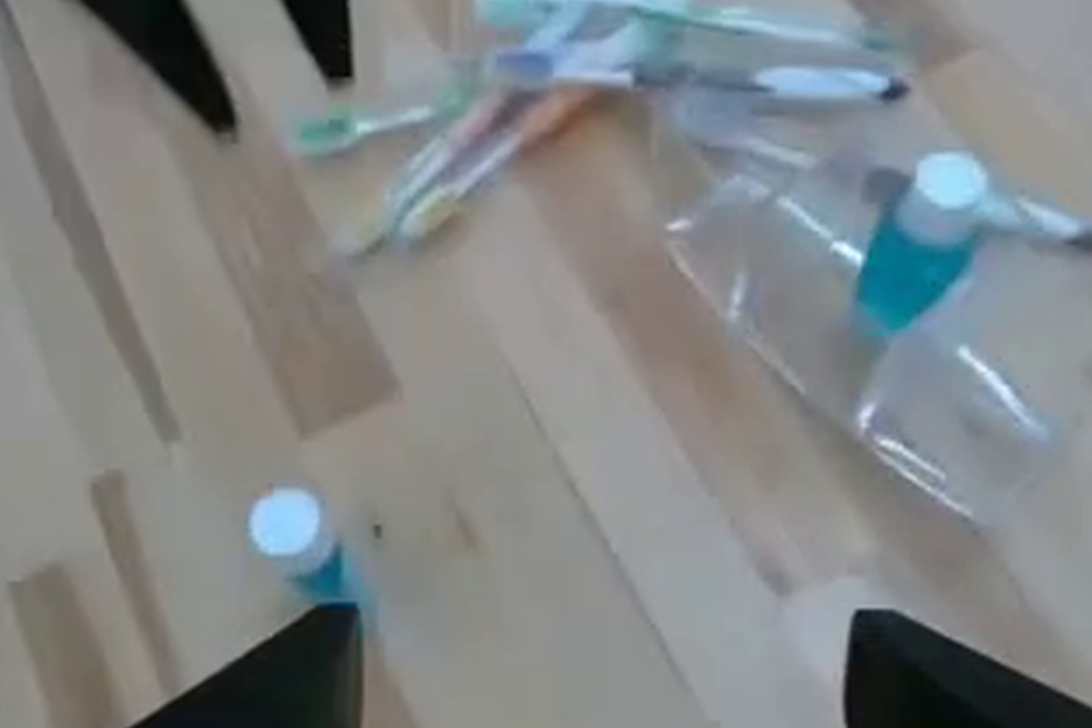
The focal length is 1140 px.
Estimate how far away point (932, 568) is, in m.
0.419
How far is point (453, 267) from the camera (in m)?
0.489
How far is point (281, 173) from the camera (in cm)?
51.6
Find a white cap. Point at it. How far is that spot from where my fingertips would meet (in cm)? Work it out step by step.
Where the fingertips would meet: pixel (608, 654), depth ≈ 10.9 cm
White cap: pixel (943, 194), depth ≈ 36.7 cm
Forward = object depth - fingertip depth = 36.7 - 10.9 = 25.8 cm
Right of the fingertips ≈ 13.4 cm
Down from the fingertips ≈ -10.5 cm
Distance = √(forward² + right² + down²) = √(25.8² + 13.4² + (-10.5)²) = 30.9 cm
